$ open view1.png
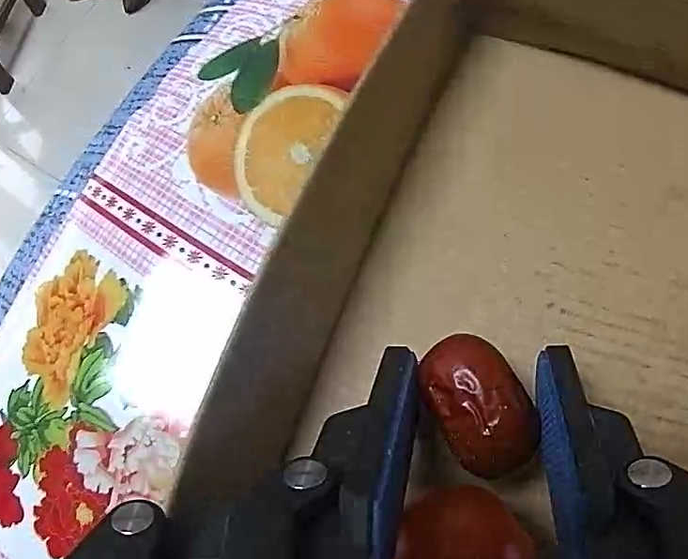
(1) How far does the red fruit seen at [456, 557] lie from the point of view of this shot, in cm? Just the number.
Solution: 9.7
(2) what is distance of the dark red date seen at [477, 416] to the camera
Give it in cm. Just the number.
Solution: 11.0
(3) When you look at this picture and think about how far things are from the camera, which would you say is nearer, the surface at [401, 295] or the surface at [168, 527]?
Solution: surface at [168, 527]
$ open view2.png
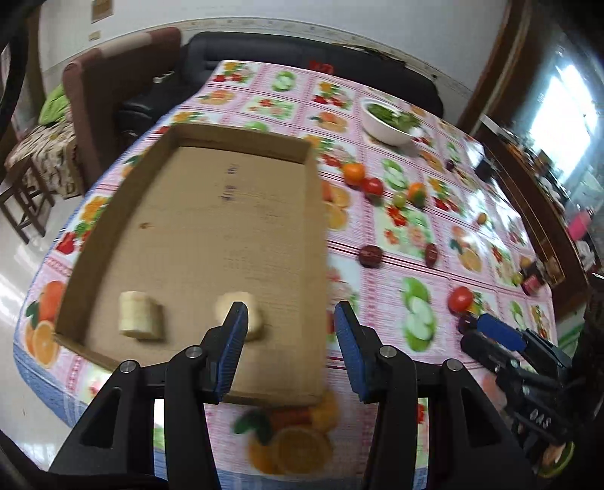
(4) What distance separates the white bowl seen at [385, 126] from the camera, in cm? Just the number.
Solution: 36.2
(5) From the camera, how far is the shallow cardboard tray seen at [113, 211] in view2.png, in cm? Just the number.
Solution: 18.3
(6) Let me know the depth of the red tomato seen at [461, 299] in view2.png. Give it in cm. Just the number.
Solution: 20.7
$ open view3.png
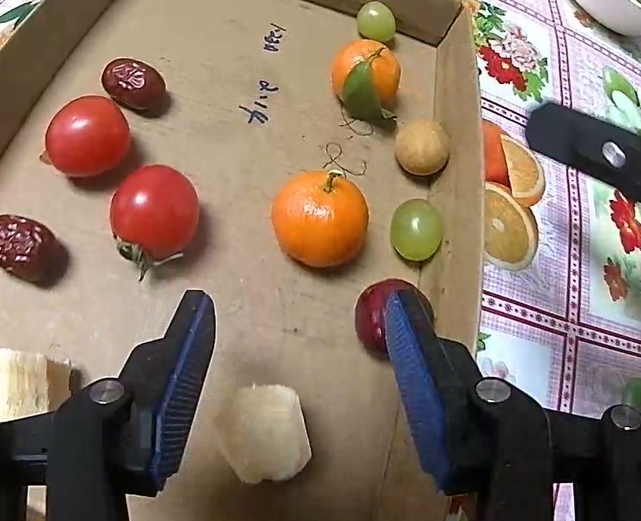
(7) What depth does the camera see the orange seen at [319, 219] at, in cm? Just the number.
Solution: 16.3
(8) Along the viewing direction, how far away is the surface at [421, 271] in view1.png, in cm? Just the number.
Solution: 14.6
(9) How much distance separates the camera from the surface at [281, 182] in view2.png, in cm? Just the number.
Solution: 28.1
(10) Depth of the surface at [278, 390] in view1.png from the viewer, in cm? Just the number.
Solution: 12.7
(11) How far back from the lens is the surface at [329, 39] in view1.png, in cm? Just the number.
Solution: 17.8
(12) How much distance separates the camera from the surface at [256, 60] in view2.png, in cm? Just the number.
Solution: 110.1
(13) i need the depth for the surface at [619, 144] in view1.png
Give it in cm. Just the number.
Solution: 14.7
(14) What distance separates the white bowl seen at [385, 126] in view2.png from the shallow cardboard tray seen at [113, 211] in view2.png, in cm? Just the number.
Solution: 43.8
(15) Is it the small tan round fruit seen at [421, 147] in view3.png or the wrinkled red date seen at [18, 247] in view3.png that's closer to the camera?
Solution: wrinkled red date
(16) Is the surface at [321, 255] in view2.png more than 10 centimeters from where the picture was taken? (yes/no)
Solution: Yes
